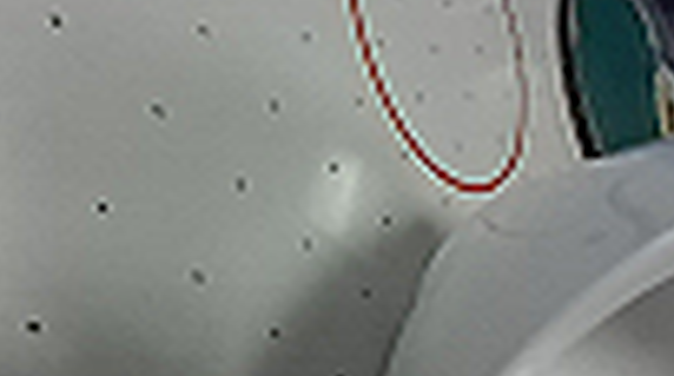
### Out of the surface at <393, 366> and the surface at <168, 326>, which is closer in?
The surface at <168, 326>.

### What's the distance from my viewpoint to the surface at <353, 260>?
~6.3in.

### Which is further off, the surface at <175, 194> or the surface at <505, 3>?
The surface at <505, 3>.

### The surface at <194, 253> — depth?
~4.8in.

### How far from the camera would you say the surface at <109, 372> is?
~4.1in.

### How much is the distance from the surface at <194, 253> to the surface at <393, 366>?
~2.2in.

